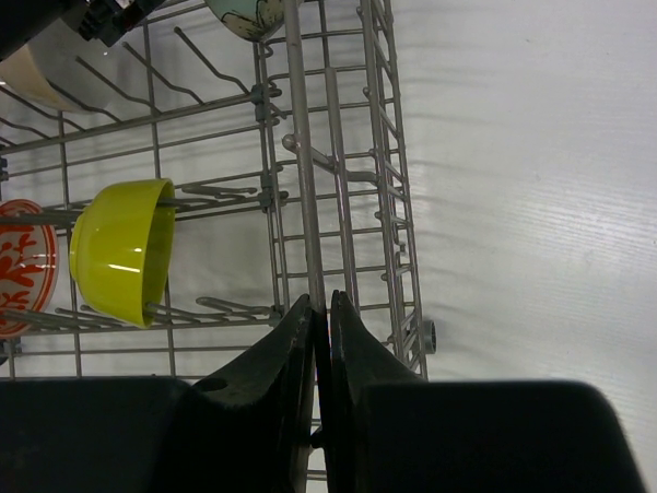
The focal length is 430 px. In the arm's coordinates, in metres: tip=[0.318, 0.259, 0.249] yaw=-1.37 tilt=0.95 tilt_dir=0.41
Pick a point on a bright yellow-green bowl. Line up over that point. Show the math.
Bright yellow-green bowl: at (124, 234)
Going straight down, the gripper lands at: (410, 279)
Offset right in the image ~ -0.159 m
Offset up in the image ~ 0.034 m
Image right, in the arm's axes = (cos(yaw), sin(yaw)) = (cos(-1.37), sin(-1.37)) = (0.199, -0.980)
Image up, in the arm's axes = (-sin(yaw), cos(yaw)) = (0.980, 0.199)
Move = offset right * image right + offset up * image up = -0.159 * (0.199, -0.980) + 0.034 * (0.980, 0.199) = (0.002, 0.163) m
New position = tip + move = (0.318, 0.259) + (0.002, 0.163) = (0.320, 0.422) m
Distance to move = sqrt(0.002**2 + 0.163**2) = 0.163 m
Lined up already (within 0.02 m)? 0.163 >= 0.02, so no
